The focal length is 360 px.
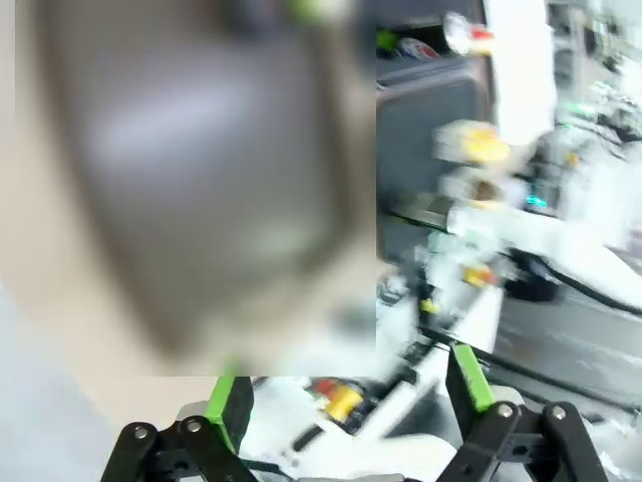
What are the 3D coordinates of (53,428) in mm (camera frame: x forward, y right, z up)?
(260, -276, -169)

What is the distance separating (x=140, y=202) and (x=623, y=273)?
1123 millimetres

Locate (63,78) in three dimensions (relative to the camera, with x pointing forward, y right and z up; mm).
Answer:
(200, -204, 139)

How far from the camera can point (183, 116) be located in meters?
0.285

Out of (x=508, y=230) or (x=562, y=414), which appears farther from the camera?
(x=508, y=230)

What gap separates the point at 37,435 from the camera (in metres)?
0.247

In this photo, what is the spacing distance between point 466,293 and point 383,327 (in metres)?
0.551

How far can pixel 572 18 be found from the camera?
1.914m

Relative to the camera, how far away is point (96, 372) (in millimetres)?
291

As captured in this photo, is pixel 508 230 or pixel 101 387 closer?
pixel 101 387

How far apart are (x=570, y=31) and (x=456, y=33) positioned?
2800mm

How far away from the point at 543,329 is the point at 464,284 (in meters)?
2.746

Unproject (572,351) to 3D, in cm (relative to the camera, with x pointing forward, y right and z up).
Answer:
(305.9, 250.8, -94.7)

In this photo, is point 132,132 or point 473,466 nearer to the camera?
point 473,466

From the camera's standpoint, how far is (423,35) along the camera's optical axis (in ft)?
1.252

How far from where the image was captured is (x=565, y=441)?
71 millimetres

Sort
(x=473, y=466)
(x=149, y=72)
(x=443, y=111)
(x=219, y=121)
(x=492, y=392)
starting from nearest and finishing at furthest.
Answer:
(x=473, y=466), (x=492, y=392), (x=149, y=72), (x=219, y=121), (x=443, y=111)

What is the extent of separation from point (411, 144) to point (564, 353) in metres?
3.640

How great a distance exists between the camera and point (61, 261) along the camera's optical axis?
0.805ft

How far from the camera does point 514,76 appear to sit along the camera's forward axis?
2.235 ft

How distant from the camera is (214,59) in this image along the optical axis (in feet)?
0.936

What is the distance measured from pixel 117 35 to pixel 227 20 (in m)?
0.105

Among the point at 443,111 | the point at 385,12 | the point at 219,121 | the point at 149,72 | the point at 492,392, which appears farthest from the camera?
the point at 443,111
